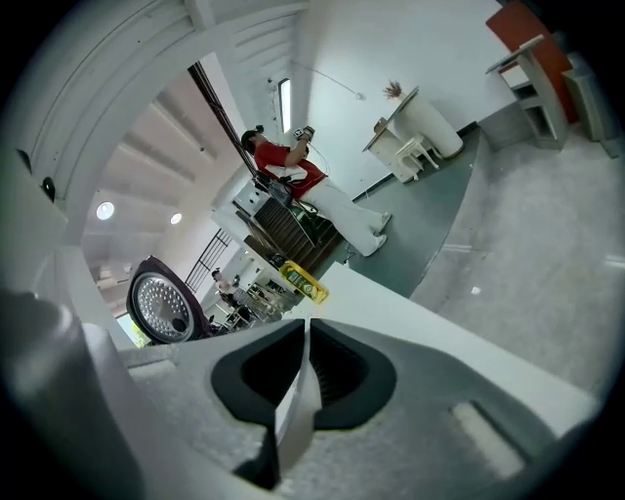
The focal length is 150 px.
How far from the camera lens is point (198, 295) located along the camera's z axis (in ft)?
17.550

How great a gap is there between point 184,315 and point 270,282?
7.626 ft

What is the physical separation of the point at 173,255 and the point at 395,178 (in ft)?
26.142

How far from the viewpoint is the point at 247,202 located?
222.32 inches

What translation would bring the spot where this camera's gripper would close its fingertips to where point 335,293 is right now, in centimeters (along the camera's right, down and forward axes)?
(7.6, 7.5, 26.6)

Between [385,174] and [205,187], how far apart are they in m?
6.278

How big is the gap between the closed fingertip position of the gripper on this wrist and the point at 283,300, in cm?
255.9

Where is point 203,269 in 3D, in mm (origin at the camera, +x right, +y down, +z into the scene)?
(-4476, 1034, 5426)

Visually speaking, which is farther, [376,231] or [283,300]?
[283,300]

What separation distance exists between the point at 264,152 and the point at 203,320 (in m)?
1.124

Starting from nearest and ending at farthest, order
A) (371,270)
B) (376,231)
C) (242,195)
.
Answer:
(371,270), (376,231), (242,195)

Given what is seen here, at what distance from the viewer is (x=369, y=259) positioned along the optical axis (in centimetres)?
135.8

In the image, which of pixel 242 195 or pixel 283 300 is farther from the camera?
pixel 242 195

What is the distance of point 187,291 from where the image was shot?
30.8 centimetres

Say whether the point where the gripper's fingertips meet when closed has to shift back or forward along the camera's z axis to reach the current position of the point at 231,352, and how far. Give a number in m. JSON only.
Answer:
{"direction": "back", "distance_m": 0.049}

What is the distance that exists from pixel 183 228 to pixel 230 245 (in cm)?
219.5

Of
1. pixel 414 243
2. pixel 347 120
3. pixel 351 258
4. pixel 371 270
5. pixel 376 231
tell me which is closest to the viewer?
pixel 414 243

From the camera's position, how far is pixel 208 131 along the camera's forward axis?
12.082 feet

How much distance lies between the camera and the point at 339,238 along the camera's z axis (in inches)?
102.12

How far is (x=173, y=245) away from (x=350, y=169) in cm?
709.0

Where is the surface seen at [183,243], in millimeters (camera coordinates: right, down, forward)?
(-5262, -43, 5043)

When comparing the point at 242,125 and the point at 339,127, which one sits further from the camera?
the point at 339,127

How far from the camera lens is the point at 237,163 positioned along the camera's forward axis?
527.1 centimetres

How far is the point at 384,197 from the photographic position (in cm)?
209.0

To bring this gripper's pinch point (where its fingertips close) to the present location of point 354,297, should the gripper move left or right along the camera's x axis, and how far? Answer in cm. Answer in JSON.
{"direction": "right", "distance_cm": 10.2}

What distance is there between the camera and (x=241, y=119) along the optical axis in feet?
5.298

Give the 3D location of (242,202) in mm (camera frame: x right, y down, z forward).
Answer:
(-2732, -1730, 5629)
